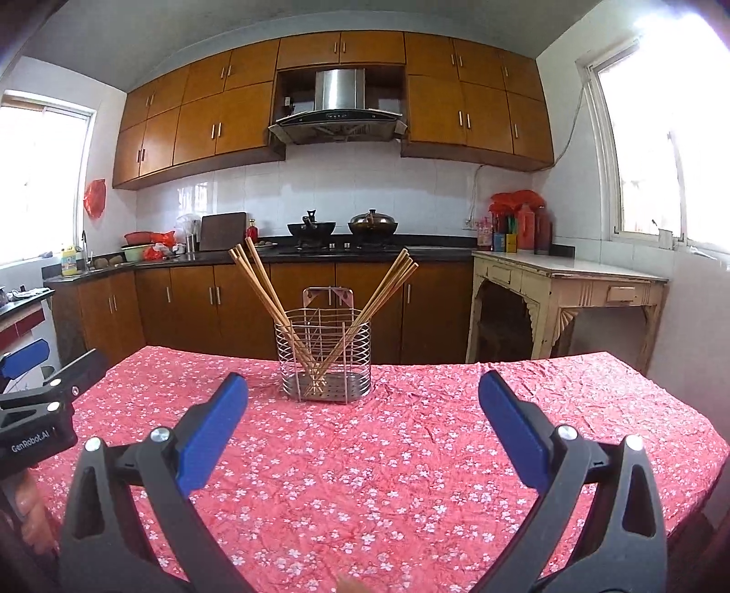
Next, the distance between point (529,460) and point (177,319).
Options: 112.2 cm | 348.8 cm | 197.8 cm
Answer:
197.8 cm
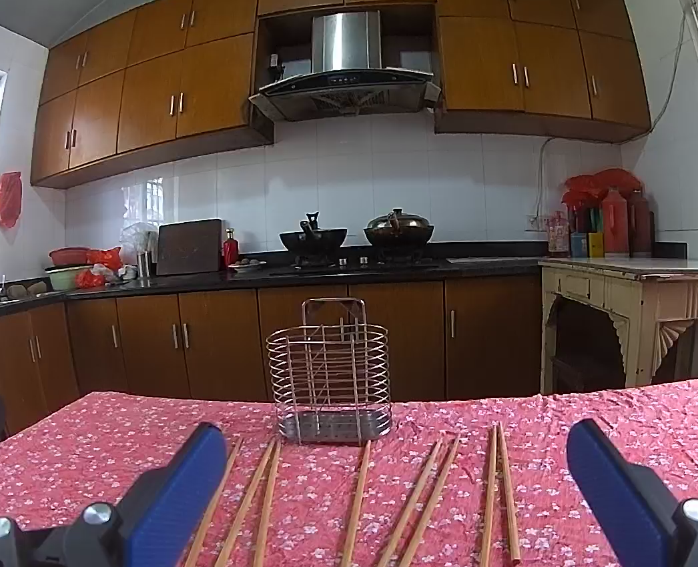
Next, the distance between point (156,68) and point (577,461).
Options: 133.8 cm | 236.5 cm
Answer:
236.5 cm
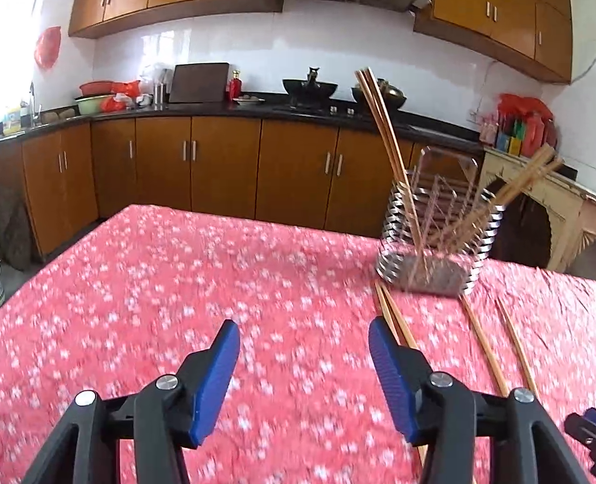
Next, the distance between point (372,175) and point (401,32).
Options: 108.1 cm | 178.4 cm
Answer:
108.1 cm
